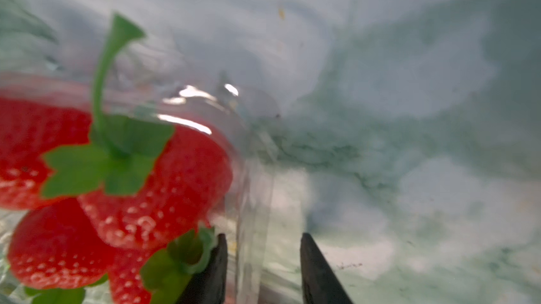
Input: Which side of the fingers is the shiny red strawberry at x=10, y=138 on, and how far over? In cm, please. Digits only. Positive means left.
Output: 7.3
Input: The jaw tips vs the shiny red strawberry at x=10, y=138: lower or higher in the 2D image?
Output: lower
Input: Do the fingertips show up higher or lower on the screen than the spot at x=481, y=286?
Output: higher
